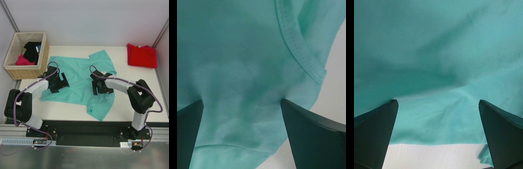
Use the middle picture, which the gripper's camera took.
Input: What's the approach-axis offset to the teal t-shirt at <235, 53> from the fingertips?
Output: Around 2.0 centimeters.
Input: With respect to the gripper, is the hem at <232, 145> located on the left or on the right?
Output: Left.
